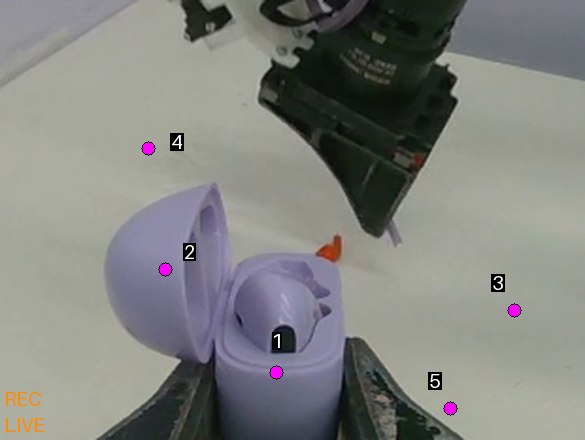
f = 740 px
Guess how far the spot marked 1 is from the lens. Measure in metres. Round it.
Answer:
0.11
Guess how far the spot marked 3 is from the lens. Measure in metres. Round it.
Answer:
0.49
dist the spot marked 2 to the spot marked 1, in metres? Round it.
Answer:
0.02
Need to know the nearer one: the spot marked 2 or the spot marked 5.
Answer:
spot marked 2
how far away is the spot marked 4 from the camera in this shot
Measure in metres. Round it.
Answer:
0.66
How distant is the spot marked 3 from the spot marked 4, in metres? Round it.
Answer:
0.35
